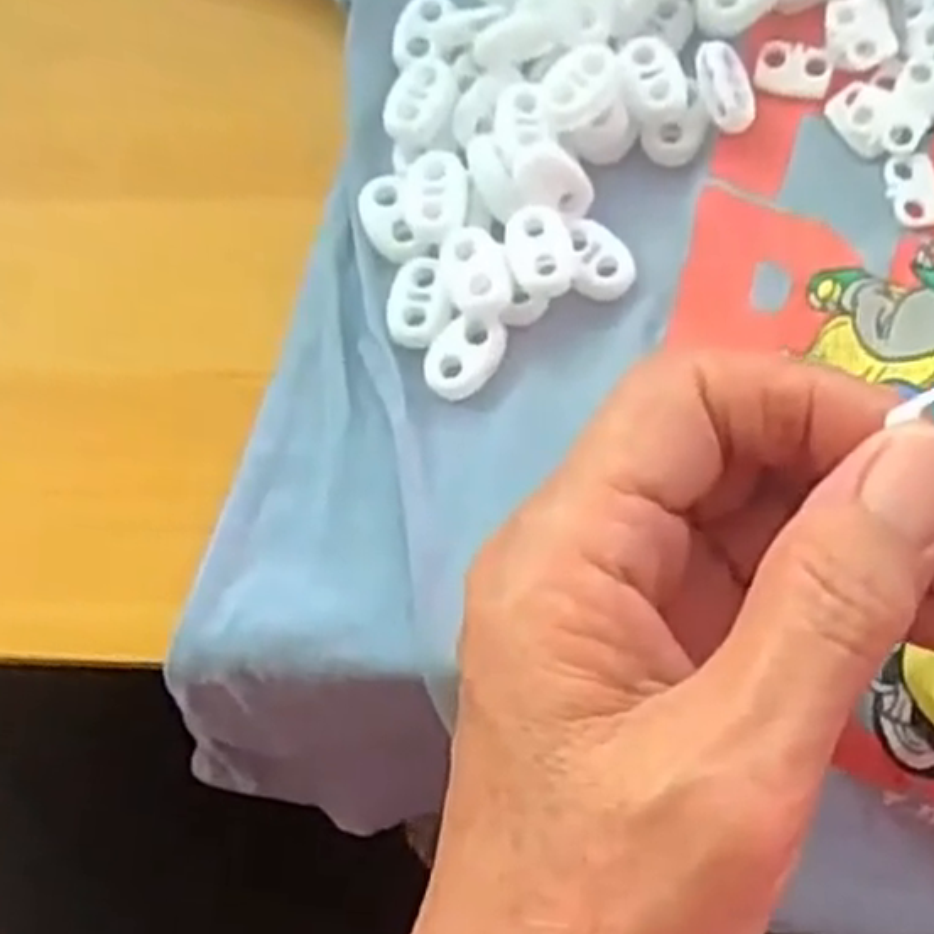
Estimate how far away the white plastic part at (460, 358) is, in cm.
27.8
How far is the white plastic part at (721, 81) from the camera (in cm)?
28.3
